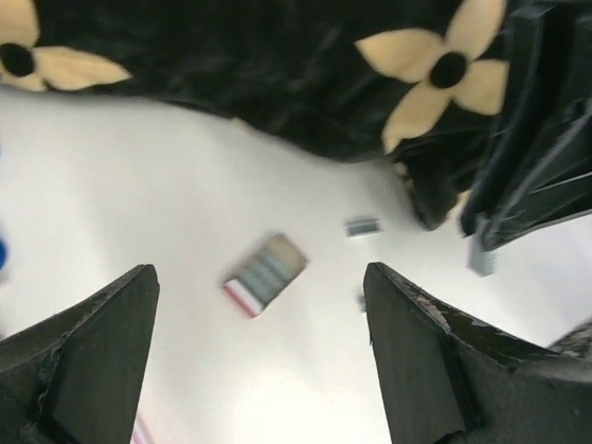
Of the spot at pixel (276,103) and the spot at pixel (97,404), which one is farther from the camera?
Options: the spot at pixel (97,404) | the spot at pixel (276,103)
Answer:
the spot at pixel (276,103)
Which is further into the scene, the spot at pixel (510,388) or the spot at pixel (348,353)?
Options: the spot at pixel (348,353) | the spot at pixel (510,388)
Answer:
the spot at pixel (348,353)
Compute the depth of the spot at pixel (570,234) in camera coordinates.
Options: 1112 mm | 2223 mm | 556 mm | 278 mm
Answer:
556 mm
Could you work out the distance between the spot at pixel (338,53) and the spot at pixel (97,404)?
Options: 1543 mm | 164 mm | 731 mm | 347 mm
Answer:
347 mm
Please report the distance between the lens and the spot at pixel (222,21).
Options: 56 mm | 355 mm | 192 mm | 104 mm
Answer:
355 mm
